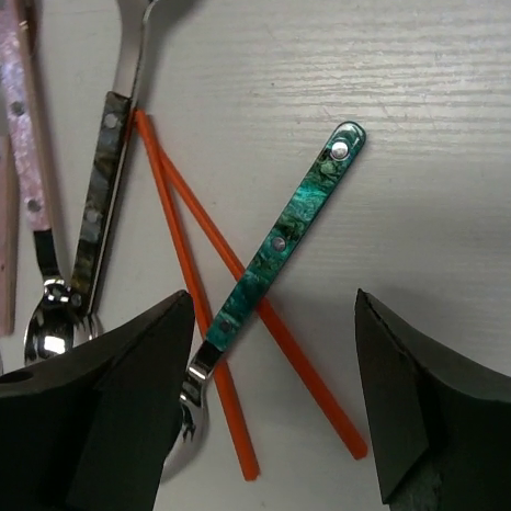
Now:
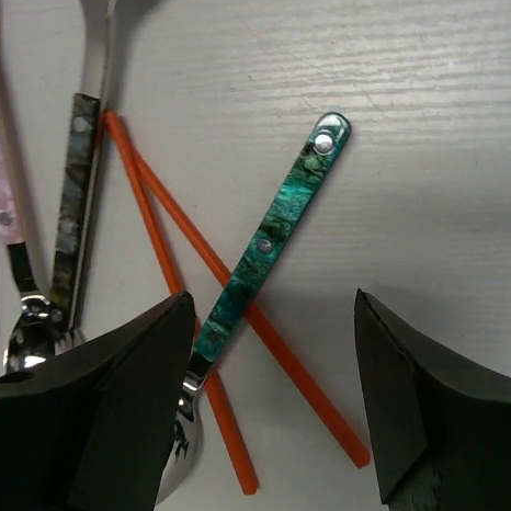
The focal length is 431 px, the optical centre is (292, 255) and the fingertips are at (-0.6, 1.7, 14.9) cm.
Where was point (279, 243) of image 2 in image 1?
[292, 242]
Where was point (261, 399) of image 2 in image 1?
[267, 390]
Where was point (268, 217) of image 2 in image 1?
[283, 217]
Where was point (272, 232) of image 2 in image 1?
[287, 231]
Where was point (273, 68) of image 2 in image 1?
[295, 77]
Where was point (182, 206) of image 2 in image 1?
[202, 202]
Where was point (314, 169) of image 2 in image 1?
[329, 173]
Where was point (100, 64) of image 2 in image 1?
[133, 65]
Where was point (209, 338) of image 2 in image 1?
[221, 328]
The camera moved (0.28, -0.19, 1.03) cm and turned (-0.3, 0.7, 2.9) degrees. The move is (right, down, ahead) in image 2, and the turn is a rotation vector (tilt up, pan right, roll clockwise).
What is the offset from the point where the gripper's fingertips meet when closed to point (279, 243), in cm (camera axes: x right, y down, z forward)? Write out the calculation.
In image 1: (292, 242)
Lens distortion: small
Corrected for the turn = (292, 242) rotated by (0.3, -0.7, -2.9) degrees = (286, 240)
Parallax in x = 286 - 279 = 7 px, too small to triangulate
Depth: about 17.0 cm
Right of the camera = (x - centre x) * depth / focal length = (279 - 292) * 17.0 / 431 = -0.5 cm
Down from the camera = (y - centre y) * depth / focal length = (243 - 255) * 17.0 / 431 = -0.5 cm
Offset = (right, down, depth) - fingertips = (-0.5, -0.5, 17.0) - (-0.6, 1.7, 14.9) = (0.1, -2.2, 2.1) cm
Between the fingers? no
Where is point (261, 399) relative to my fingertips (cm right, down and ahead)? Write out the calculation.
In image 1: (267, 390)
Lens distortion: small, but the parallax is too slight for a reliable depth
Depth: about 20.0 cm
Right of the camera = (x - centre x) * depth / focal length = (261 - 292) * 20.0 / 431 = -1.4 cm
Down from the camera = (y - centre y) * depth / focal length = (399 - 255) * 20.0 / 431 = 6.7 cm
Offset = (right, down, depth) - fingertips = (-1.4, 6.7, 20.0) - (-0.6, 1.7, 14.9) = (-0.8, 5.0, 5.1) cm
Between the fingers? no
